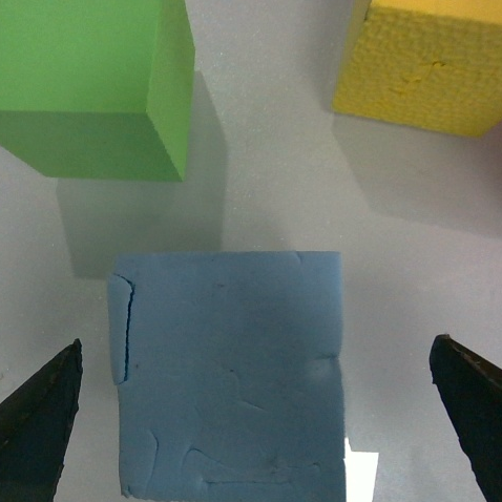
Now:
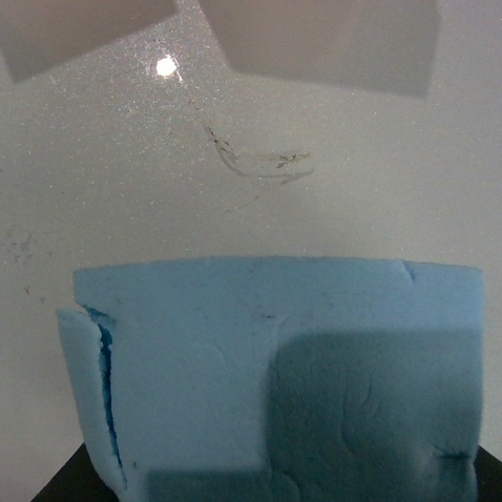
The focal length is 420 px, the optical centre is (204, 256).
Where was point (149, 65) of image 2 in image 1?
out of view
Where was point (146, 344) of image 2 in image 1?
moved
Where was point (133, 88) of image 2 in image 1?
out of view
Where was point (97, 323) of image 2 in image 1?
moved
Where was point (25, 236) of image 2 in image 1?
out of view
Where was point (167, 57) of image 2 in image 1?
out of view
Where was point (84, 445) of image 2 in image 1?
on the gripper
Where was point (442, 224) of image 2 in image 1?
out of view
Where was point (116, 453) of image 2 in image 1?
on the gripper
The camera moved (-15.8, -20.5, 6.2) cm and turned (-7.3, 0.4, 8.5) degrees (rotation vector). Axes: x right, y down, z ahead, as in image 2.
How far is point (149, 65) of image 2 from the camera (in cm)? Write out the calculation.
Same point in image 1: out of view, so can't triangulate
Depth by eye ≈ 13.6 cm
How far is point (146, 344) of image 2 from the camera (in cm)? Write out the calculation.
Same point in image 1: it moved, so can't triangulate
Depth by eye ≈ 6.1 cm
